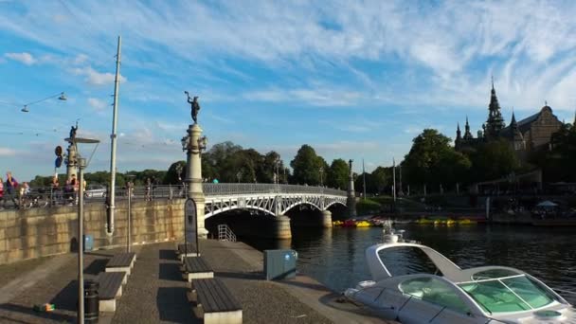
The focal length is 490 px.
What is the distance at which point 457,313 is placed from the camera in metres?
12.2

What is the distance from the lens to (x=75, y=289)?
14383mm

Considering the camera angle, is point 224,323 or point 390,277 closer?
point 224,323

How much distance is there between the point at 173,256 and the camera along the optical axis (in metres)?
22.2

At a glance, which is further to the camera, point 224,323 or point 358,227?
point 358,227

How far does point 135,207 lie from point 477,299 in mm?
20135

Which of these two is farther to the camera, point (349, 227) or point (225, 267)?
point (349, 227)

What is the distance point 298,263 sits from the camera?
3888cm

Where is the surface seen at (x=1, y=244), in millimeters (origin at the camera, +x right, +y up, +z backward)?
(-11152, -3226, -18969)

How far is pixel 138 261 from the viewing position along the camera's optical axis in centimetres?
2027

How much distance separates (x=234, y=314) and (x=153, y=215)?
1891cm

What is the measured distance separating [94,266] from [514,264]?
30948mm

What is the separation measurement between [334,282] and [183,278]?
15.2 m

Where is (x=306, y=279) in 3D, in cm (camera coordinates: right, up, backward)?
(65, -415, -1716)

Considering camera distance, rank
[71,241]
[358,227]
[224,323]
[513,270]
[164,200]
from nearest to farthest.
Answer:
[224,323], [513,270], [71,241], [164,200], [358,227]

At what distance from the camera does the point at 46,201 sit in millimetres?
22859

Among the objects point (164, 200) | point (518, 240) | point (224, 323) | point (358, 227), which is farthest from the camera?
point (358, 227)

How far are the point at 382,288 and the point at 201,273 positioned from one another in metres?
5.75

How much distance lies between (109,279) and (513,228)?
67242 millimetres

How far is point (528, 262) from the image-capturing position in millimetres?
37625

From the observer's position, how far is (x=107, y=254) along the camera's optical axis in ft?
73.8

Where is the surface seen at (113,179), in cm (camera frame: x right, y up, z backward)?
(-871, -87, -2428)

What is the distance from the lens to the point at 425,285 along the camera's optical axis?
45.0 feet
